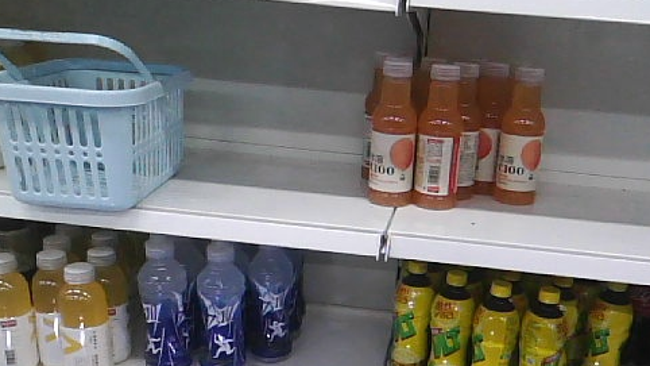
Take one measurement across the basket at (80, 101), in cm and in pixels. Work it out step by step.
Real size ≈ 21.1 cm
Edge pixels: (71, 207), (86, 34)
Size in pixels = sqrt((86 - 71)^2 + (207 - 34)^2) = 174 px
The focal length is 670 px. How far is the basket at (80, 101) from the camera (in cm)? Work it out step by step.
Depth = focal length * real size / size in pixels = 670 * 21.1 / 174 = 81.2 cm
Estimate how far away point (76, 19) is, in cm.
113.9
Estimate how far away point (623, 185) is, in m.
1.13
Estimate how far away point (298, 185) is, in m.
1.02
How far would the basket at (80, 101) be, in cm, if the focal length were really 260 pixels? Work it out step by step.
Depth = focal length * real size / size in pixels = 260 * 21.1 / 174 = 31.5 cm
